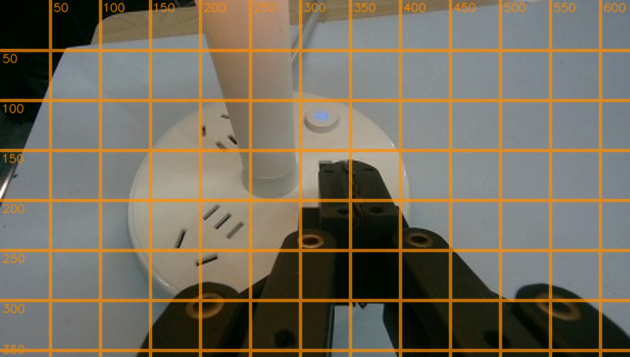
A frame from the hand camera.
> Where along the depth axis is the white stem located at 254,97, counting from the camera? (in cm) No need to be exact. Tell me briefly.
Roughly 9 cm.
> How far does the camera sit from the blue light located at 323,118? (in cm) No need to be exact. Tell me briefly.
Somewhere near 15 cm.
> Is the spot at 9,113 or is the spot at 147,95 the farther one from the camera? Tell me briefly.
The farther one is the spot at 9,113.
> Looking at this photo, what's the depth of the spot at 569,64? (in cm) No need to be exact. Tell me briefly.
Roughly 24 cm.
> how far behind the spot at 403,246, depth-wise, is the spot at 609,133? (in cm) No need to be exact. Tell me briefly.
Close to 13 cm.
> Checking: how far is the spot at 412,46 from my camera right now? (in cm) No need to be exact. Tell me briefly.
25 cm.
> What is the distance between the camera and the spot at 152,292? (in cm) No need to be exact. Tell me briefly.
Its depth is about 13 cm.
